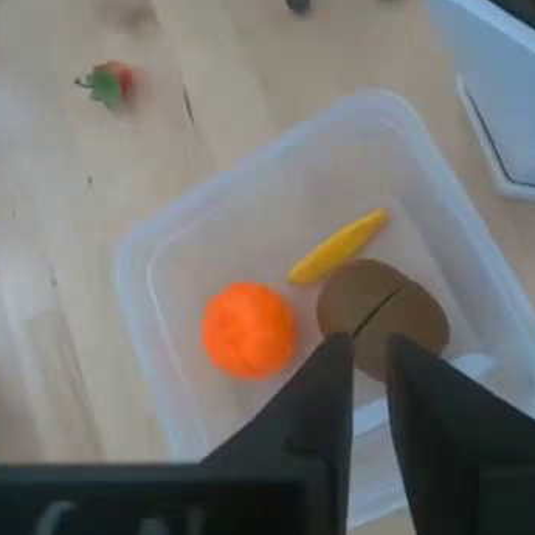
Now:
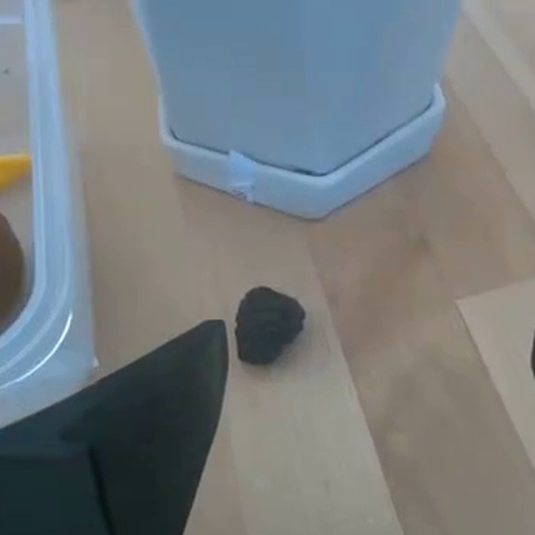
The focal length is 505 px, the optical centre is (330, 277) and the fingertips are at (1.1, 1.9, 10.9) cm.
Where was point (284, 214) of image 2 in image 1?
out of view
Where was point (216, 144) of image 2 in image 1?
out of view
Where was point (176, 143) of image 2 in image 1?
[514, 186]
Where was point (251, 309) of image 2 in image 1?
out of view
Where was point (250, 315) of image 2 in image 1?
out of view
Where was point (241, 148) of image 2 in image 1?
out of view
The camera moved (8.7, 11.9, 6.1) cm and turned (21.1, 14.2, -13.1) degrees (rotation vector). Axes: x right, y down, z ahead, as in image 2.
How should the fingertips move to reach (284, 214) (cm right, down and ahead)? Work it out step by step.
In image 1: out of view, so can't triangulate
Depth ≈ 21.1 cm
Right of the camera = (x - centre x) * depth / focal length = (284 - 330) * 21.1 / 505 = -1.9 cm
Down from the camera = (y - centre y) * depth / focal length = (214 - 277) * 21.1 / 505 = -2.6 cm
From the fingertips = (right, down, depth) - fingertips = (-1.9, -2.6, 21.1) - (1.1, 1.9, 10.9) = (-3.0, -4.5, 10.2) cm
Between the fingers? no
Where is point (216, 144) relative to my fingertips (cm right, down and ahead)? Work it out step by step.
In image 1: out of view, so can't triangulate
Depth ≈ 19.4 cm
Right of the camera = (x - centre x) * depth / focal length = (216 - 330) * 19.4 / 505 = -4.4 cm
Down from the camera = (y - centre y) * depth / focal length = (144 - 277) * 19.4 / 505 = -5.1 cm
From the fingertips = (right, down, depth) - fingertips = (-4.4, -5.1, 19.4) - (1.1, 1.9, 10.9) = (-5.5, -7.0, 8.5) cm
Between the fingers? no
